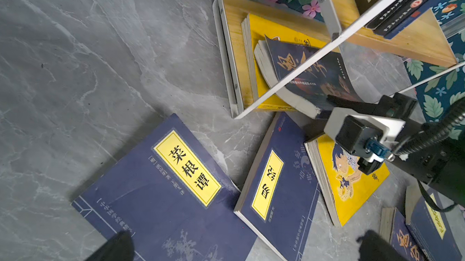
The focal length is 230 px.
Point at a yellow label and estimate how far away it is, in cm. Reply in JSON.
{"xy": [172, 149], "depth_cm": 27.6}
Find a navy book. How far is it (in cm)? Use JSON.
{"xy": [165, 195], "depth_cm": 26.0}
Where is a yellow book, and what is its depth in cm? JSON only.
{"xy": [348, 186], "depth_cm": 41.8}
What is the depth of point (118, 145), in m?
0.265
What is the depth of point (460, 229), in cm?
61.6
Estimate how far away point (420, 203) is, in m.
0.490
